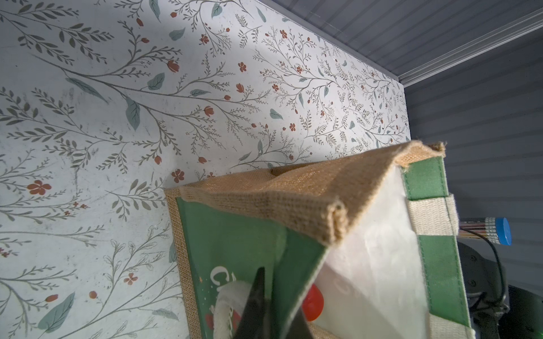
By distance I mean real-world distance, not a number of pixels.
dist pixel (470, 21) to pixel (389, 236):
68.1 centimetres
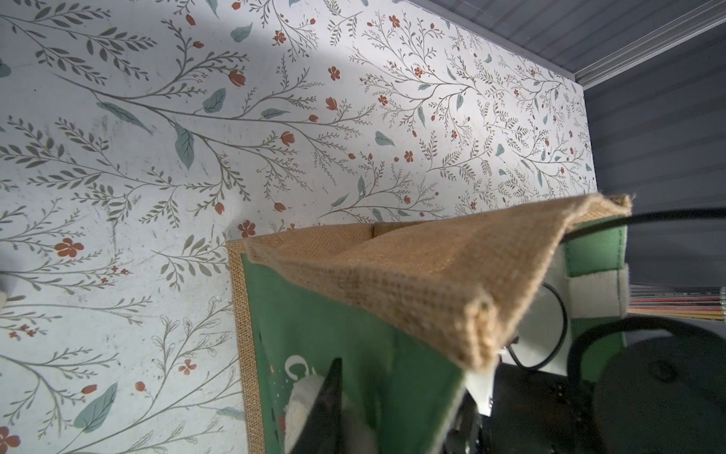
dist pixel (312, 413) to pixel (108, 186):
26.1 centimetres
